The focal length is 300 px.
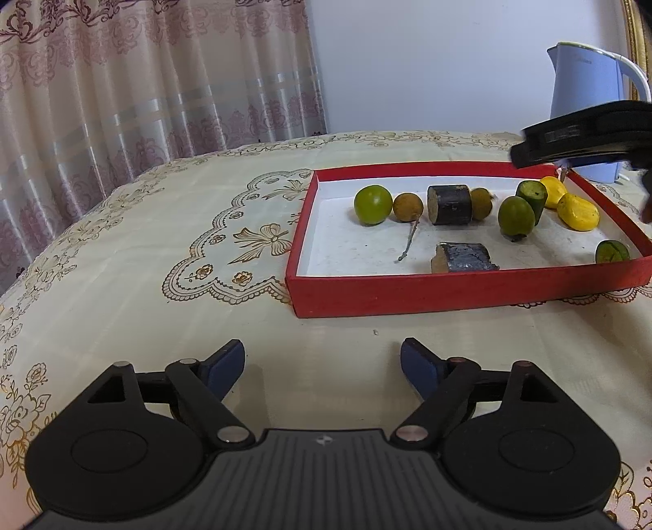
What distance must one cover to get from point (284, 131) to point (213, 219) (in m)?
0.986

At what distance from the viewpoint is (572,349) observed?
5.37 inches

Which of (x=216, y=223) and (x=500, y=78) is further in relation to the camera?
(x=500, y=78)

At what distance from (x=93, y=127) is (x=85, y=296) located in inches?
25.32

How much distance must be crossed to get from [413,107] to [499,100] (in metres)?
0.364

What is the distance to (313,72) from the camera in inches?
44.19

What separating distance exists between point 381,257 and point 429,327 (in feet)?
0.250

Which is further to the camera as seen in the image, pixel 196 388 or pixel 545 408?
pixel 196 388

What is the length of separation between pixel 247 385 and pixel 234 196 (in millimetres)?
292

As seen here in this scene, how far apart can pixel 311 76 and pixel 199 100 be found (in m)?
0.552

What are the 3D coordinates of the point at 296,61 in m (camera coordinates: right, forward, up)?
(-0.119, 1.076, 0.892)

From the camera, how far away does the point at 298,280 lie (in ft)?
0.566

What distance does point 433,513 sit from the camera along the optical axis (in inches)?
1.46

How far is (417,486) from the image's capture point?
0.044 metres

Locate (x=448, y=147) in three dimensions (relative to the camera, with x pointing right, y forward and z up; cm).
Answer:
(21.3, 46.0, 21.0)

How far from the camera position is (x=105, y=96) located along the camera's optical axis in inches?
23.25

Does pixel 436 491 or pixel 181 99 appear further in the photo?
pixel 181 99

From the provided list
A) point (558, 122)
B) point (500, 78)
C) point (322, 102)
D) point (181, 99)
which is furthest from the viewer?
point (322, 102)

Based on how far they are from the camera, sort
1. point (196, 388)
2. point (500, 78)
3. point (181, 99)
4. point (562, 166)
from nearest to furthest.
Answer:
point (196, 388) → point (562, 166) → point (181, 99) → point (500, 78)

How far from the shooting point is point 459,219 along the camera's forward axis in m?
0.245

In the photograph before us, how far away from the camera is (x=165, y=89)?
72.6cm

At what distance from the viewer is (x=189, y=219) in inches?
13.77

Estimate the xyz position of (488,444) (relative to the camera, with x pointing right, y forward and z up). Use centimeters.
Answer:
(3.5, 5.0, -3.7)
